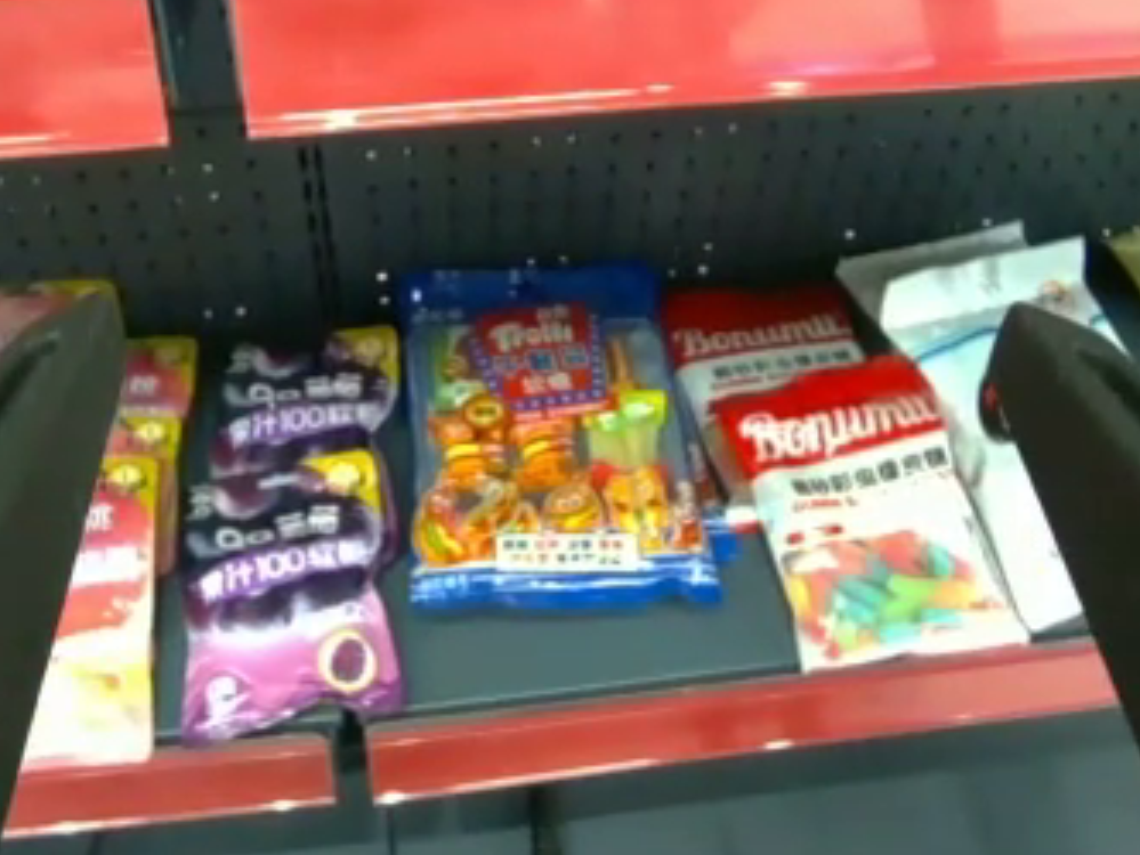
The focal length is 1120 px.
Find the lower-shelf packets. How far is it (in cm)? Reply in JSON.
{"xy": [552, 439], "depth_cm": 64.4}
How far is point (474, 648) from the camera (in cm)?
59.1
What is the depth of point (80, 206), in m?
0.674
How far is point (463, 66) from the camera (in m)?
0.263
